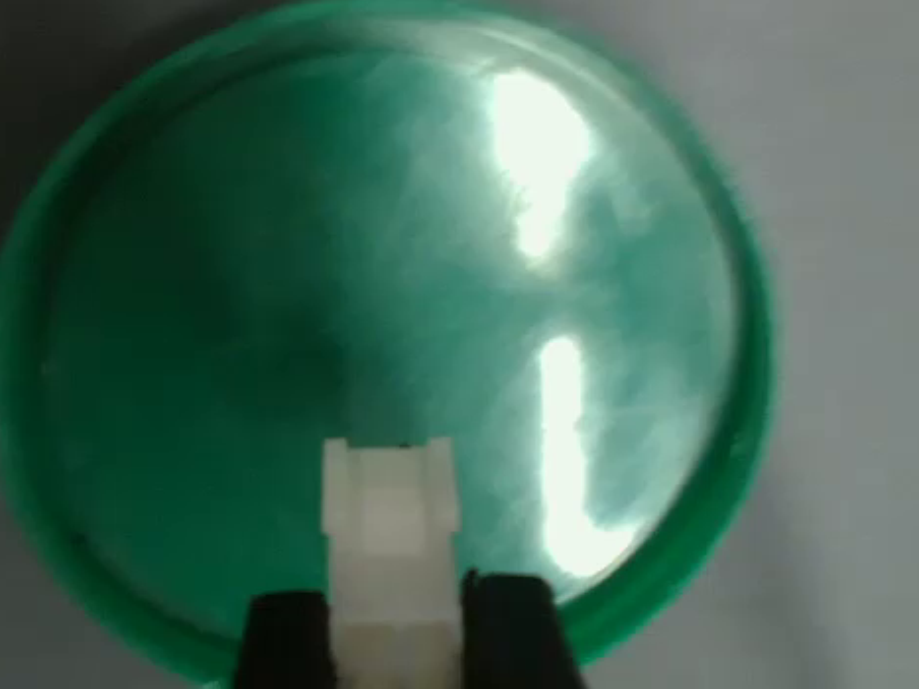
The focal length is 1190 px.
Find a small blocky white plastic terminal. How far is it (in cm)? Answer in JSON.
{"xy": [390, 542], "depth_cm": 10.1}
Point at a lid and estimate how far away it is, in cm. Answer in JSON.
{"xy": [374, 335], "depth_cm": 14.2}
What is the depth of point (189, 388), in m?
0.14
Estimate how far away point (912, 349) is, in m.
0.15
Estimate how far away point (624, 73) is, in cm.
13.2
